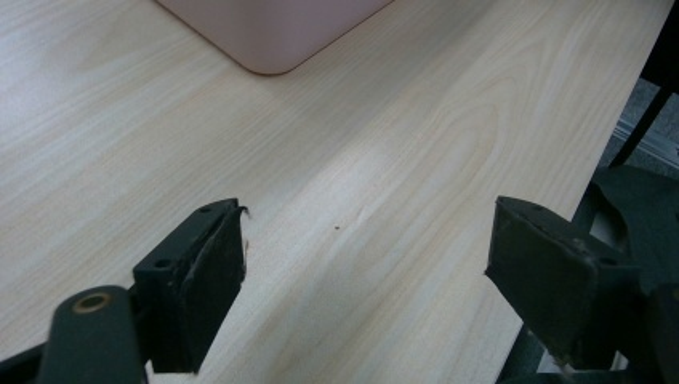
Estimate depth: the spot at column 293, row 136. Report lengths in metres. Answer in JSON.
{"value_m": 0.175}

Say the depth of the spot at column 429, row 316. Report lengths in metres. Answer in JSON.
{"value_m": 0.139}

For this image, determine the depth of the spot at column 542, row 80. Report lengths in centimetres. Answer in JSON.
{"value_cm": 21.4}

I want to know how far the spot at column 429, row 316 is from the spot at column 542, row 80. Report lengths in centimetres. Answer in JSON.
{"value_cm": 16.7}

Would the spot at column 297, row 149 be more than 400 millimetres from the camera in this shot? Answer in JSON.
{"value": false}

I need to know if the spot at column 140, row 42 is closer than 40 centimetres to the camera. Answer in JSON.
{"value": true}

